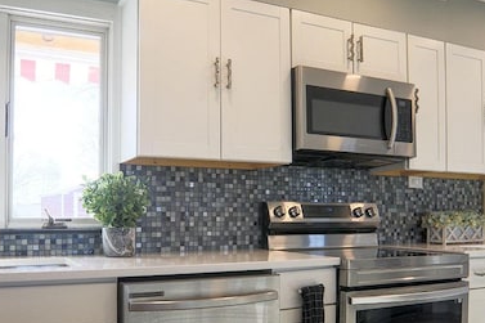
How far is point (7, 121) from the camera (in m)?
2.078
